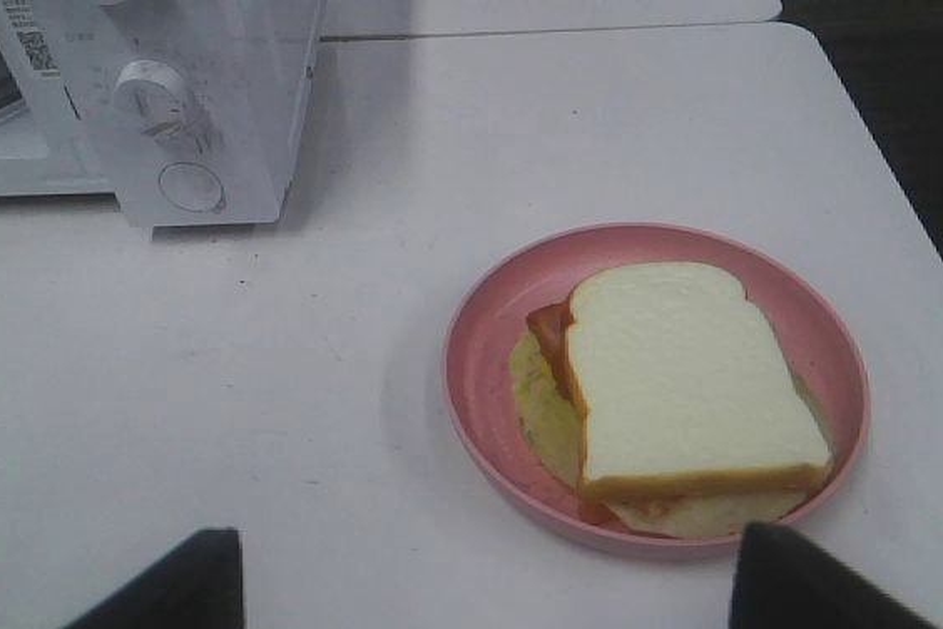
Do you need to move left to be aligned with the round button near (189, 184)? Return a boolean. True
Based on the wrist camera, what up or down move of the end effector aligns it with the microwave near (163, 104)? Up: 4.5 centimetres.
If the end effector travels 20 centimetres straight along where it's pointed, does it stop short of the microwave near (163, 104)? Return a boolean. True
Could you tell me how far to the left or right the pink plate near (534, 276) is from the fingers? Right: 3.5 centimetres.
How far ahead along the tool axis is the sandwich near (661, 400) from the TCP? 24.9 centimetres.
For alignment with the sandwich near (661, 400), what lateral step should the arm take? Right: 8.5 centimetres.
